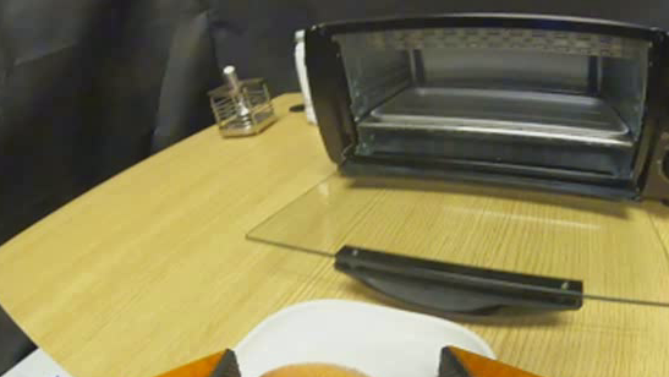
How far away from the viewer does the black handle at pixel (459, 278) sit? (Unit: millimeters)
212
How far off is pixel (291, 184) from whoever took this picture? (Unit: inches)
19.2
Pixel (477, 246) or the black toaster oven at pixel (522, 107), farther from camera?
black toaster oven at pixel (522, 107)
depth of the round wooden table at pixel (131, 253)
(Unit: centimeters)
38.7
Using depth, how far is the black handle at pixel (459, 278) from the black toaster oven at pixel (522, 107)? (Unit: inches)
11.4
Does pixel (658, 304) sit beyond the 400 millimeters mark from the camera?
No
